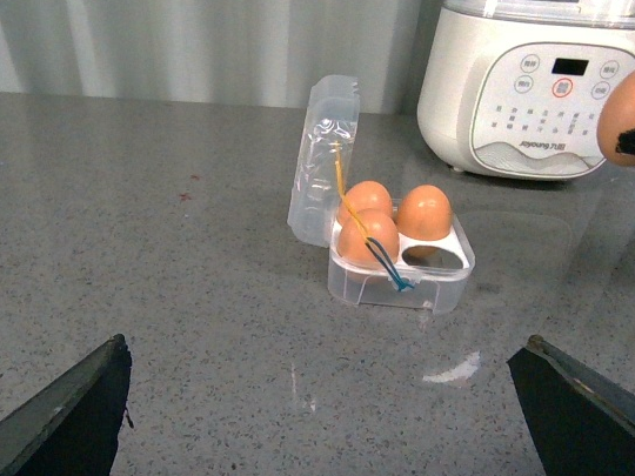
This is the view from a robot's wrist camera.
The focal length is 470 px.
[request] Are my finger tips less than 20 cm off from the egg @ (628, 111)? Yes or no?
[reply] No.
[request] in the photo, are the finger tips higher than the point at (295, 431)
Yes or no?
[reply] Yes.
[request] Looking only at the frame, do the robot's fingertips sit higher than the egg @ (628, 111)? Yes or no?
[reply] No.
